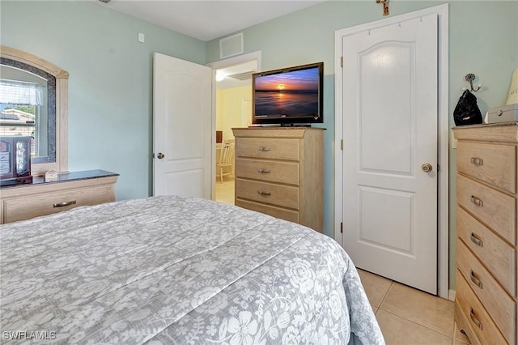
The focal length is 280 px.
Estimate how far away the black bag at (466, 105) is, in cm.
187.1
